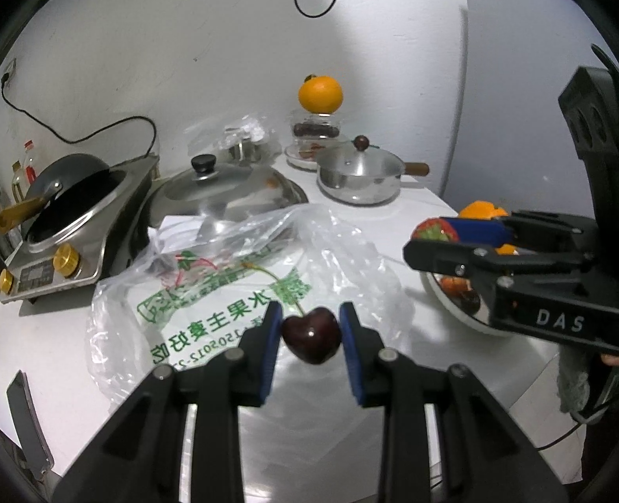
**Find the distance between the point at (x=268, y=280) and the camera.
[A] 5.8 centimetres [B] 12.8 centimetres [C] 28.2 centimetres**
C

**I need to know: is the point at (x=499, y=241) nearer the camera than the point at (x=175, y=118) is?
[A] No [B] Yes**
B

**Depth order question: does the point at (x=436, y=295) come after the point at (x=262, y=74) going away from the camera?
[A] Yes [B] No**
B

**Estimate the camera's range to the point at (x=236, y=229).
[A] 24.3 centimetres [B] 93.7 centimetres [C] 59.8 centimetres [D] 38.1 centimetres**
A

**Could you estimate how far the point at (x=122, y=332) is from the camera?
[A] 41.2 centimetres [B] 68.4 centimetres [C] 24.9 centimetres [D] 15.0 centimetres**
D

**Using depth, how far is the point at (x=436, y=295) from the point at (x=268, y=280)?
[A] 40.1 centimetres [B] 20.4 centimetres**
B

